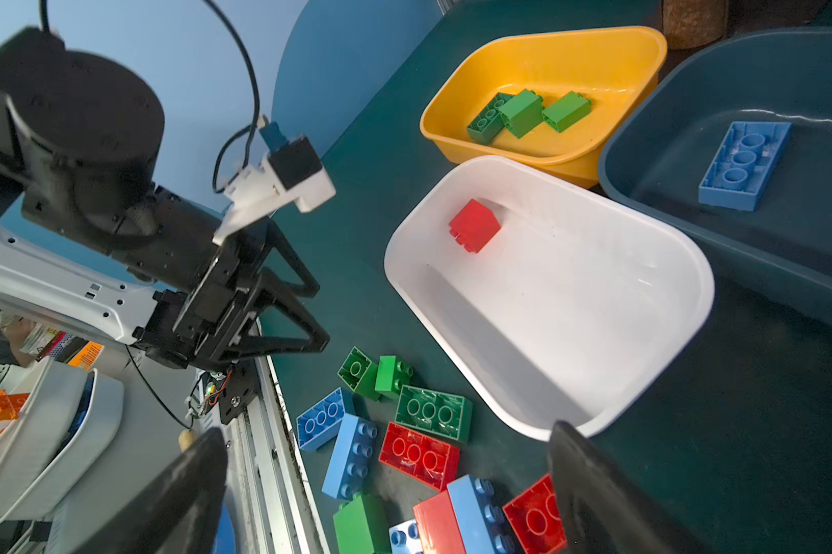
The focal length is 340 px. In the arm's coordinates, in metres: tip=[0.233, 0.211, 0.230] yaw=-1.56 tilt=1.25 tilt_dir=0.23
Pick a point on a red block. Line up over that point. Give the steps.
Red block: pixel (531, 512)
Spot straight below the gripper: (545, 510)
Offset right in the image ≈ -0.008 m
Offset up in the image ≈ -0.001 m
Image right, in the arm's axes = (cos(yaw), sin(yaw)) = (cos(-1.56), sin(-1.56)) = (0.011, -1.000)
Image up, in the arm's axes = (-sin(yaw), cos(yaw)) = (1.000, 0.011)
Move = offset right × image right + offset up × image up = -0.008 × (0.011, -1.000) + (-0.001) × (1.000, 0.011) = (-0.001, 0.008) m
Target = tip + move = (0.233, 0.211) + (-0.001, 0.008) = (0.232, 0.219) m
Length of the move = √((-0.001)² + 0.008²) = 0.008 m
Lined up already (within 0.02 m)? 0.008 < 0.02, so yes
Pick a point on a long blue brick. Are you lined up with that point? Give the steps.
Long blue brick: pixel (358, 432)
Spot straight below the gripper: (545, 510)
Offset right in the image ≈ -0.146 m
Offset up in the image ≈ 0.065 m
Image right, in the arm's axes = (cos(yaw), sin(yaw)) = (cos(-1.56), sin(-1.56)) = (0.011, -1.000)
Image up, in the arm's axes = (-sin(yaw), cos(yaw)) = (1.000, 0.011)
Move = offset right × image right + offset up × image up = -0.146 × (0.011, -1.000) + 0.065 × (1.000, 0.011) = (0.063, 0.147) m
Target = tip + move = (0.233, 0.211) + (0.063, 0.147) = (0.296, 0.358) m
Length of the move = √(0.063² + 0.147²) = 0.160 m
Lined up (within 0.02 m)? 0.160 ≥ 0.02, so no
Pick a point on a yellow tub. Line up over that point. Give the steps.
Yellow tub: pixel (603, 62)
Spot straight below the gripper: (545, 510)
Offset right in the image ≈ 0.179 m
Offset up in the image ≈ 0.357 m
Image right, in the arm's axes = (cos(yaw), sin(yaw)) = (cos(-1.56), sin(-1.56)) = (0.011, -1.000)
Image up, in the arm's axes = (-sin(yaw), cos(yaw)) = (1.000, 0.011)
Move = offset right × image right + offset up × image up = 0.179 × (0.011, -1.000) + 0.357 × (1.000, 0.011) = (0.359, -0.175) m
Target = tip + move = (0.233, 0.211) + (0.359, -0.175) = (0.592, 0.036) m
Length of the move = √(0.359² + (-0.175)²) = 0.399 m
Lined up already (within 0.02 m)? 0.399 ≥ 0.02, so no
